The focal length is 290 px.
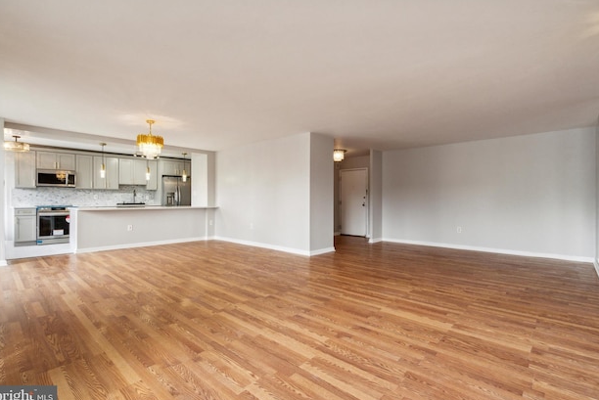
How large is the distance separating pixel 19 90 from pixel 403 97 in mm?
4479

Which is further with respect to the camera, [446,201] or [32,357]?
[446,201]

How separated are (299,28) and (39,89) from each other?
3.16m

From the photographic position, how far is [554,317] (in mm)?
2675

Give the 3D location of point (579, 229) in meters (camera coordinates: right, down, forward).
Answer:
(4.96, 0.52, 5.09)

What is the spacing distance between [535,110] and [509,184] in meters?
2.19

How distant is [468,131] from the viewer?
537cm

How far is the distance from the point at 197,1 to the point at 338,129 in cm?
372

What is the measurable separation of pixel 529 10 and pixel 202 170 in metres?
7.43

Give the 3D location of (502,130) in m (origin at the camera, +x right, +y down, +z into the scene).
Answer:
(3.71, -1.27, 5.27)

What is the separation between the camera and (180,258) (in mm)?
5331

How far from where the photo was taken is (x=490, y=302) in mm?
3073

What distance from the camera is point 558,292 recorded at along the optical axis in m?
3.38

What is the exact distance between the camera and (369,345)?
2.16m

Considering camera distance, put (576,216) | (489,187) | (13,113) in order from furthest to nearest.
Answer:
1. (489,187)
2. (576,216)
3. (13,113)

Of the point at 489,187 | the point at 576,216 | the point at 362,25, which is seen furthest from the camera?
the point at 489,187

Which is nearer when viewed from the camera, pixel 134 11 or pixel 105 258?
pixel 134 11

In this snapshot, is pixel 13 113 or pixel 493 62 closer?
pixel 493 62

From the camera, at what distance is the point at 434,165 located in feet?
22.6

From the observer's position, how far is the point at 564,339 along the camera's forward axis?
7.37 ft

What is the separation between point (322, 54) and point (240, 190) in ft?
16.6

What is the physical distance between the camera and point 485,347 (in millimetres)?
2131

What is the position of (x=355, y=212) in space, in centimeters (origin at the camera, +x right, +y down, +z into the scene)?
(167, 38, 863)
